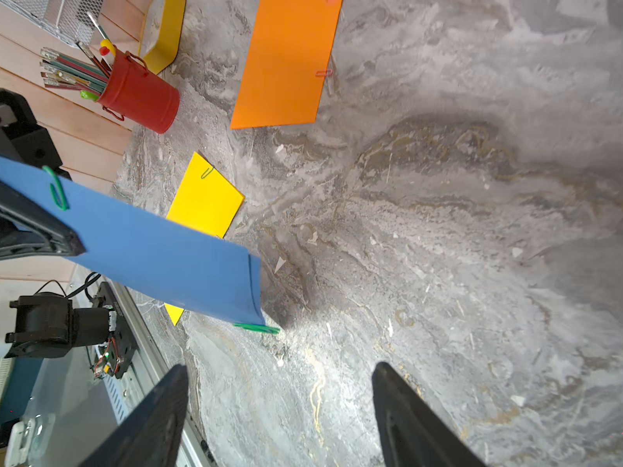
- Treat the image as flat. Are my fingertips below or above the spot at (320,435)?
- The fingertips appear above the spot at (320,435) in the image.
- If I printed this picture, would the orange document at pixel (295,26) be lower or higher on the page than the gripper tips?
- In the picture, the orange document at pixel (295,26) appears higher than the gripper tips.
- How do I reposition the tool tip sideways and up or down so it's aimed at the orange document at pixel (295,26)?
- About 0.6 in to the right and 6.2 in up.
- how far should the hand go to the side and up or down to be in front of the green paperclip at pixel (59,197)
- 4.0 in to the left and 1.9 in up in the end effector's frame.
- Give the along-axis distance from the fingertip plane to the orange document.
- 14.1 in from the fingertips.
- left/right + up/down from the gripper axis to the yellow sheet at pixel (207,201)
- Aligning the claw with the yellow sheet at pixel (207,201) in the end effector's frame takes 4.6 in to the left and 2.1 in down.
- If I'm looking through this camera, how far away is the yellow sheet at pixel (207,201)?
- 15.5 in from the camera.
